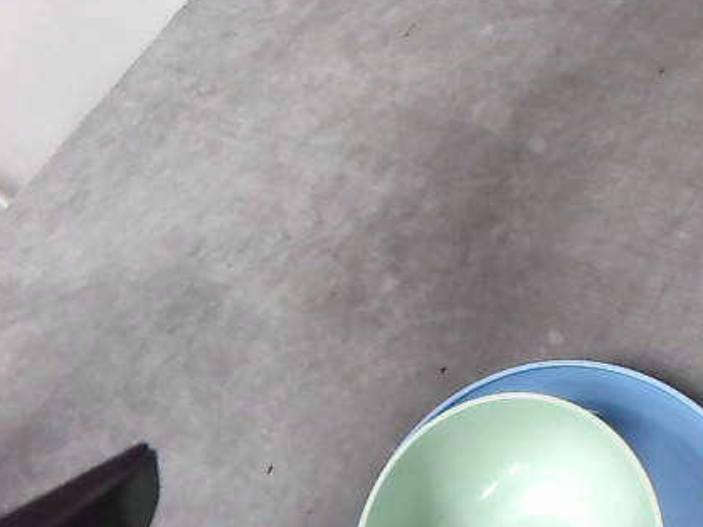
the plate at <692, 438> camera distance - 330 millimeters
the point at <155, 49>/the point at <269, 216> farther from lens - the point at <155, 49>
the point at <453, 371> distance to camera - 435 millimeters
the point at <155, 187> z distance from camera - 699 millimeters
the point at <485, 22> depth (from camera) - 595 millimeters
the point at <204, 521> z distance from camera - 467 millimeters
